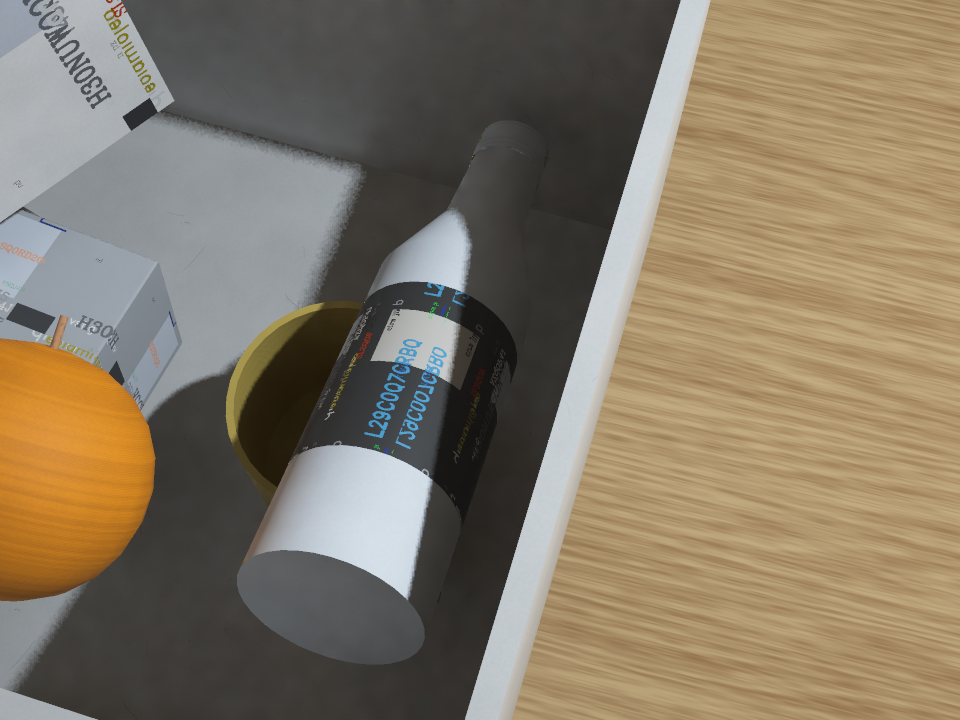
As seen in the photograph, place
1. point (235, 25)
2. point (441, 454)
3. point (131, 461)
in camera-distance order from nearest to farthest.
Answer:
1. point (131, 461)
2. point (441, 454)
3. point (235, 25)

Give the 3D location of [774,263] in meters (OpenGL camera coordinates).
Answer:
(0.140, 0.046, -0.604)

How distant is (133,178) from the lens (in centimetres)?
62.0

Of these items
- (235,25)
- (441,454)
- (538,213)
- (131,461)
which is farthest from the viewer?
(538,213)

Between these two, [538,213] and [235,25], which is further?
[538,213]

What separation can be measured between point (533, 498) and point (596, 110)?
235 millimetres

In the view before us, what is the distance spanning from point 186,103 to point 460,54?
6.77 inches

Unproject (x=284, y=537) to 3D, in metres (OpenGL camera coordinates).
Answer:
(-0.057, -0.052, -0.372)

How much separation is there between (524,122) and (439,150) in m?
0.058

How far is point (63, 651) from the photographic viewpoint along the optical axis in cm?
53.5

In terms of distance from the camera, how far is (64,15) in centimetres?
39.2

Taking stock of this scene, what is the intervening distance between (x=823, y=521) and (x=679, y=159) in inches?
7.47

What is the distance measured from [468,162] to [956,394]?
24.7 cm

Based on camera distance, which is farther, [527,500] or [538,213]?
[538,213]

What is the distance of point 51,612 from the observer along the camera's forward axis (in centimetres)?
54.1

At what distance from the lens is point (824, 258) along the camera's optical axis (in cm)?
60.5

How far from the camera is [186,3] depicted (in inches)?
21.27

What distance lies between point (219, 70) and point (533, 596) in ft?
1.141

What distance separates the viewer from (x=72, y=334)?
17.39 inches

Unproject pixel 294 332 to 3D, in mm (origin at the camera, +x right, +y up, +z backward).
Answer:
(-75, 11, -514)

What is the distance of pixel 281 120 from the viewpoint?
0.608m

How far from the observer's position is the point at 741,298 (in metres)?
0.598

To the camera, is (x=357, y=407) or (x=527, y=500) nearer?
(x=357, y=407)
